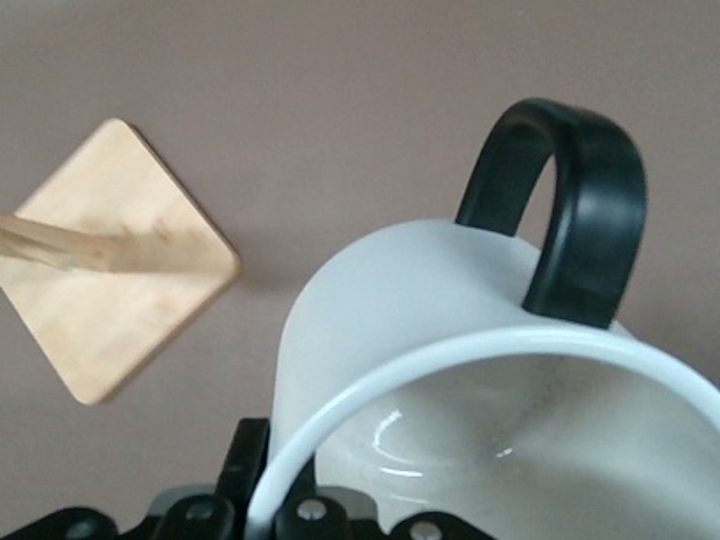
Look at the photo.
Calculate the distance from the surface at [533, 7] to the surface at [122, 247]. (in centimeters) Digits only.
34.1
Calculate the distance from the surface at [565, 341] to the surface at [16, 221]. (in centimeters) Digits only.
37.2
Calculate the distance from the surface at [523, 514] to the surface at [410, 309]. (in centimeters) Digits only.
8.8
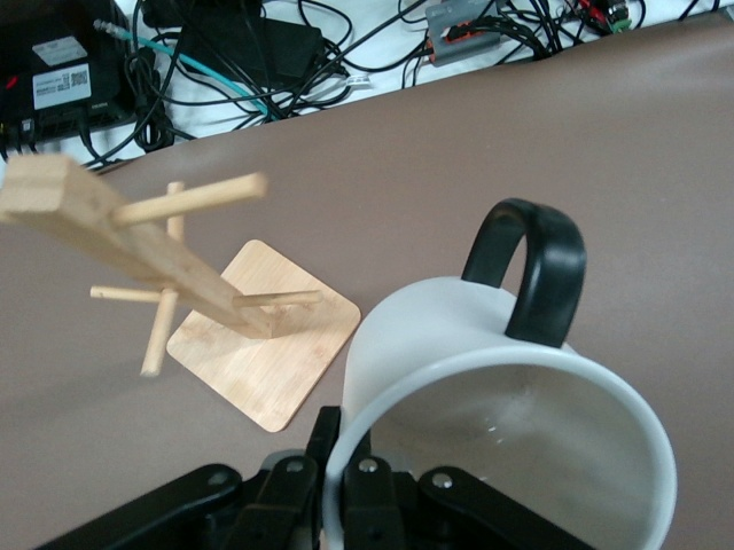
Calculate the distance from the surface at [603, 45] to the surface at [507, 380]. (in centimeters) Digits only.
59.2
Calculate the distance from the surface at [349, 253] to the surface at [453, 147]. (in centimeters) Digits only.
19.0
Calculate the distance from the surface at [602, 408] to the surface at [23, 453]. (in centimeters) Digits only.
57.5
